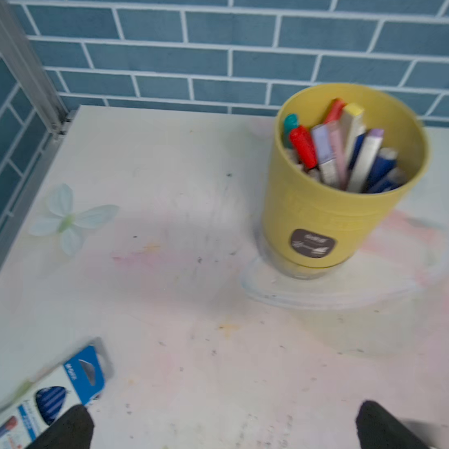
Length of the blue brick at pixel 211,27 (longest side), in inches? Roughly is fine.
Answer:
About 5 inches.
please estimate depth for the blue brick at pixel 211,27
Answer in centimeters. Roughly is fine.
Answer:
I'd estimate 37 centimeters.
